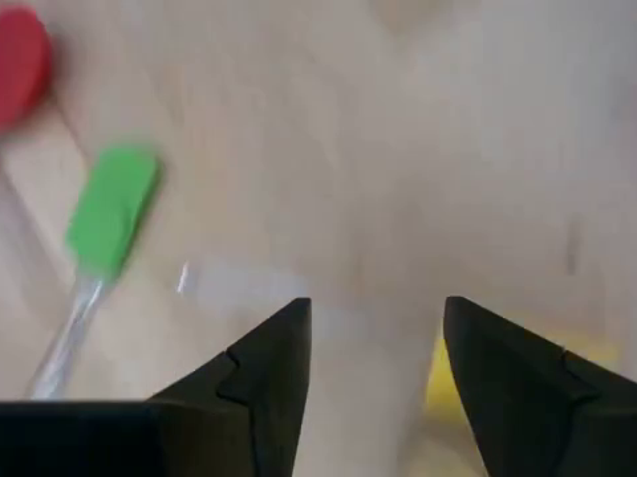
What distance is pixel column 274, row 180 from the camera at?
Looks like 7.2 in.

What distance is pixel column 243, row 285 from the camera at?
Looks like 7.5 in.

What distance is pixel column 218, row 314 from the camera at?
Looks like 7.7 in.

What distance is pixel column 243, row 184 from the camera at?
Looks like 7.4 in.

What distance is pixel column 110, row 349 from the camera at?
Looks like 8.6 in.

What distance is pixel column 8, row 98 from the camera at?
Looks like 8.6 in.

